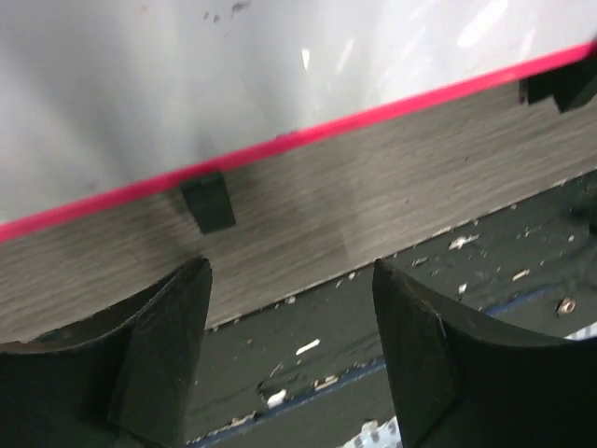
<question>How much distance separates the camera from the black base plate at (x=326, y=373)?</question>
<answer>About 0.192 meters.</answer>
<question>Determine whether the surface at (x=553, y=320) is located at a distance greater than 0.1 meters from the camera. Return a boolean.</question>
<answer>True</answer>
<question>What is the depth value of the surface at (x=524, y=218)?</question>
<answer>About 0.190 meters.</answer>
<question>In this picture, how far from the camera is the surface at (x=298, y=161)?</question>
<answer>About 0.149 meters.</answer>
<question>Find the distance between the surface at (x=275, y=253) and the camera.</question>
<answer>About 0.161 meters.</answer>
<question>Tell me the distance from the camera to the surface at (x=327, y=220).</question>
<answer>About 0.162 meters.</answer>
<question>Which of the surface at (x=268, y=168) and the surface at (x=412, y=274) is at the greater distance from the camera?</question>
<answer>The surface at (x=412, y=274).</answer>
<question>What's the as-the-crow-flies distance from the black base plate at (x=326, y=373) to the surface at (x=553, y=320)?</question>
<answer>About 0.144 meters.</answer>
